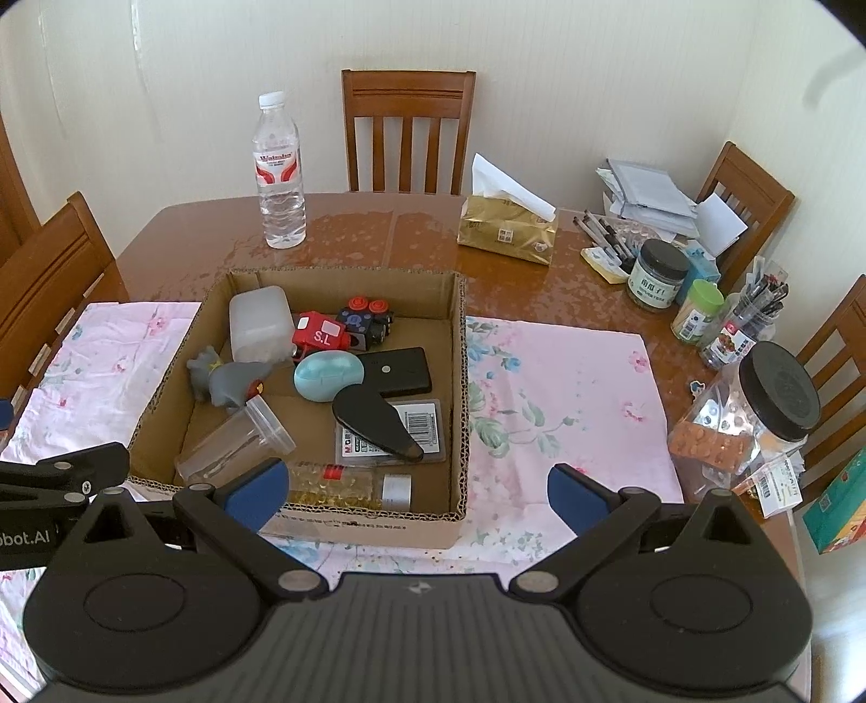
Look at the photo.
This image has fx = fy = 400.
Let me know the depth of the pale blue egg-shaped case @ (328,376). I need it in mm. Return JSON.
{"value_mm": 322}
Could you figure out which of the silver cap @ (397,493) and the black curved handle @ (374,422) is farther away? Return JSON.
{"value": "black curved handle"}
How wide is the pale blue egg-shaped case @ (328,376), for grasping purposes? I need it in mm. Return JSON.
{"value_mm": 38}
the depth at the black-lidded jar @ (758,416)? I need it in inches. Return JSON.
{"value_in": 8.9}
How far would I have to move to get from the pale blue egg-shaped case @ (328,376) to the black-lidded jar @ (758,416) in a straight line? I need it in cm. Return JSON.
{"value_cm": 34.8}
